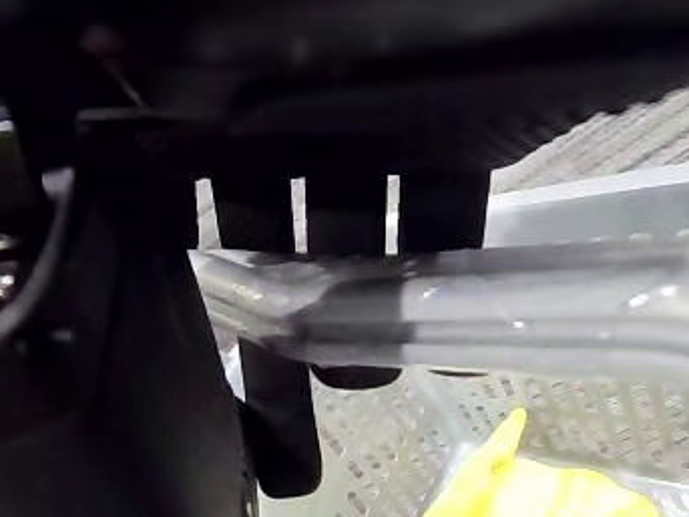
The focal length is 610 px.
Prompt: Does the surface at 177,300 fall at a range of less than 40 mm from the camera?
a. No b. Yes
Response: a.

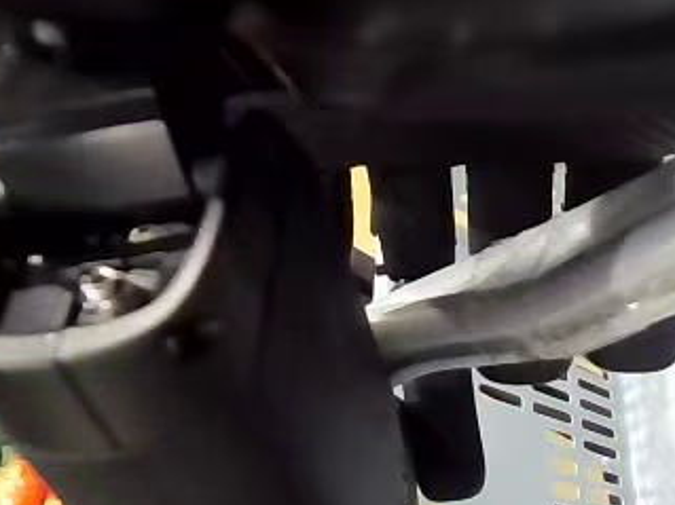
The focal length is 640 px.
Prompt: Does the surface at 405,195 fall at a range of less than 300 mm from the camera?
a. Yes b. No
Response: a.

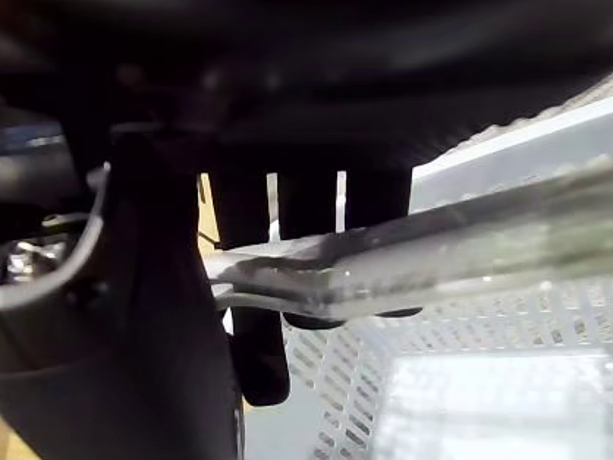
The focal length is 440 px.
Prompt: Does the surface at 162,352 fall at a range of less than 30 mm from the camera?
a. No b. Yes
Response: a.

